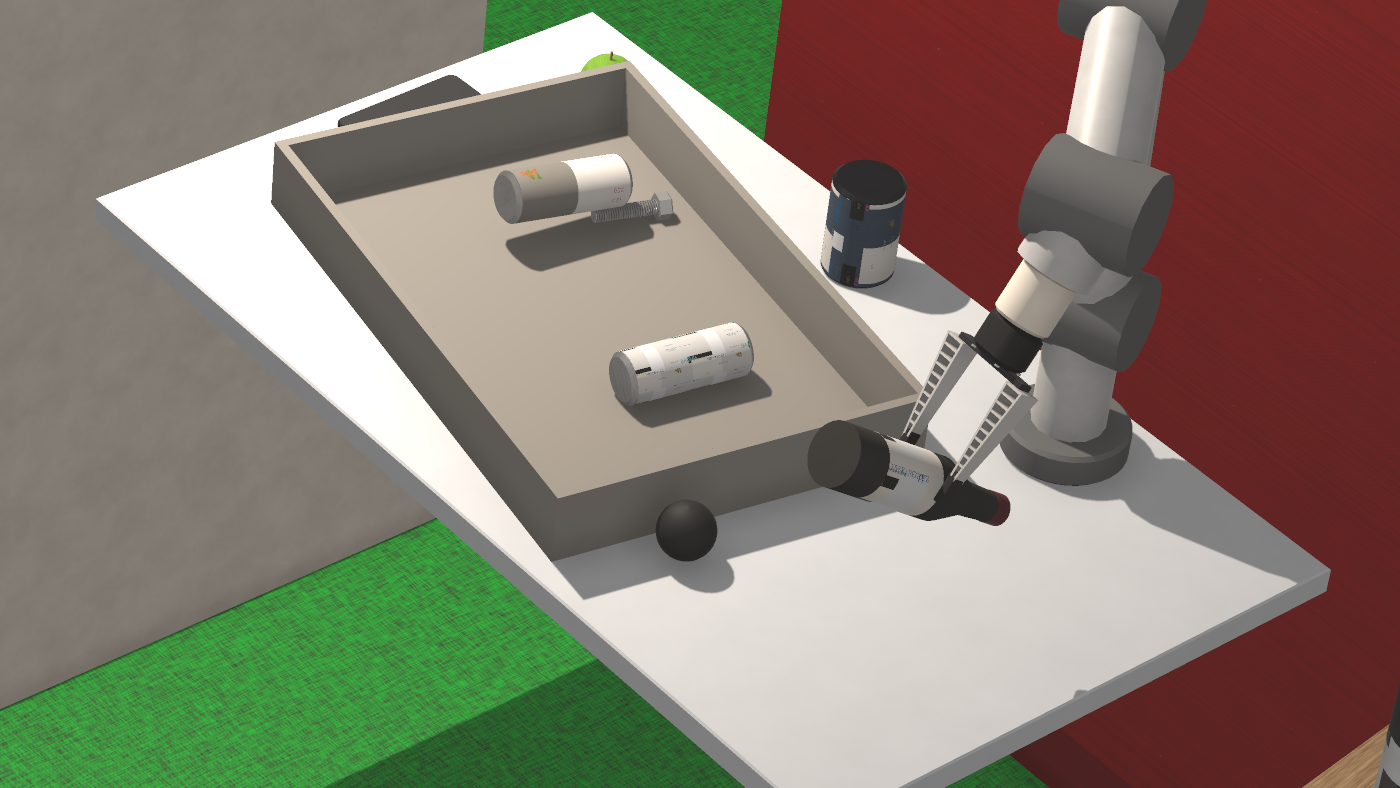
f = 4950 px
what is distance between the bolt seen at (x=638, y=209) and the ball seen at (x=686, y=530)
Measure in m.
0.5
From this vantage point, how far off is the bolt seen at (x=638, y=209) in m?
4.9
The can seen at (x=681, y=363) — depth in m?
4.7
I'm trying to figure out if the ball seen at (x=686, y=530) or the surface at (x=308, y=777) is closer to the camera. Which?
ball seen at (x=686, y=530)
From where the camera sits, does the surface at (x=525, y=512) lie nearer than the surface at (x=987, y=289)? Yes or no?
yes
